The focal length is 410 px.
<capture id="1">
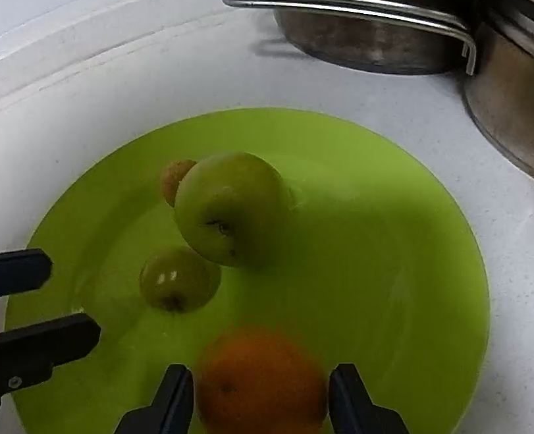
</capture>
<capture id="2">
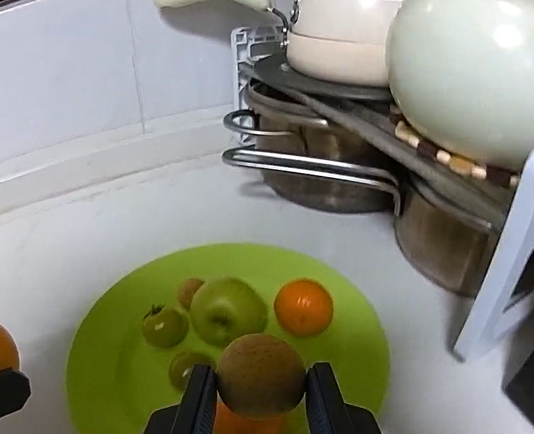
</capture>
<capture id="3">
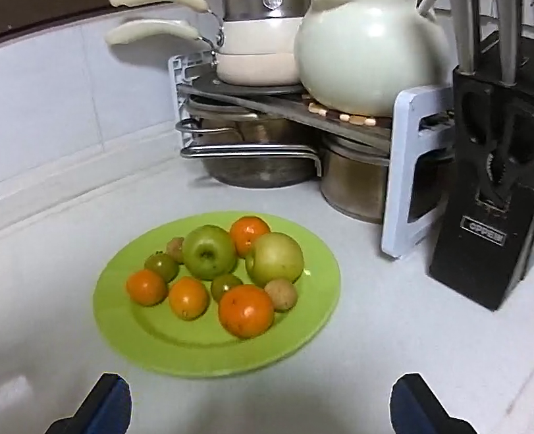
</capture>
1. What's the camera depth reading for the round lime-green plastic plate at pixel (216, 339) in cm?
31.0 centimeters
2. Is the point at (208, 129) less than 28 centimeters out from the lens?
No
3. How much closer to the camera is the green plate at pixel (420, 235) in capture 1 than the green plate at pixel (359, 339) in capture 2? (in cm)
8.9 centimeters
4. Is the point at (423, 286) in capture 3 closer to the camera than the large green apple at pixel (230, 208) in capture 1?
No
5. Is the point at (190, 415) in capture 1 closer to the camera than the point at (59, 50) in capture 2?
Yes
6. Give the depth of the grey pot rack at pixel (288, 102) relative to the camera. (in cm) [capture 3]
44.4 centimeters
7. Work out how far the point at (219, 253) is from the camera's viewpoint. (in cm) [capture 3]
35.5 centimeters
